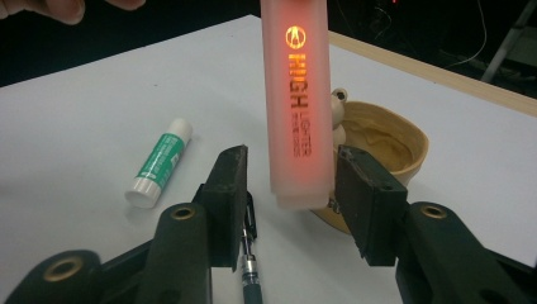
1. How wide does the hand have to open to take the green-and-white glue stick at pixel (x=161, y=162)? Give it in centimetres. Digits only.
2.5
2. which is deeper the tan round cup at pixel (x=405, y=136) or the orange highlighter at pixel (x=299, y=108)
tan round cup
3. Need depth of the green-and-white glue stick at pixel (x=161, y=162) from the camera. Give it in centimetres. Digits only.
24.2
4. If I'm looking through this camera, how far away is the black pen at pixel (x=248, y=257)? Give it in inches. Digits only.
7.6
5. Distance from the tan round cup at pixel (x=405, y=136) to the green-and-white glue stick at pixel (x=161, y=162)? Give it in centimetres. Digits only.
19.9
